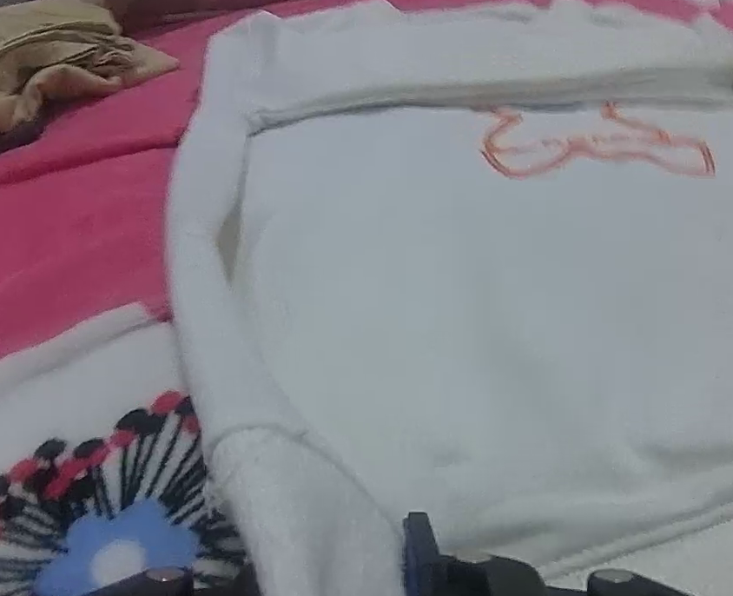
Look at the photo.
Depth-wise, pixel x=643, y=240 or pixel x=438, y=91: which comes first?

Pixel x=643, y=240.

What's the range from the camera to pixel x=566, y=53? Give it in centimetres.

About 43.6 cm.

How do pixel x=19, y=358 and pixel x=522, y=134 compare, which is closer to the camera?

Pixel x=19, y=358.

Between pixel x=438, y=91 and pixel x=566, y=53, how far is it? Give it in centimetres.

About 12.5 cm.

At what distance from the camera does pixel x=403, y=475 appear? Give it in centimetres.

About 17.4 cm.

distance camera pixel x=353, y=335
Give it in centimetres.

About 22.2 cm.

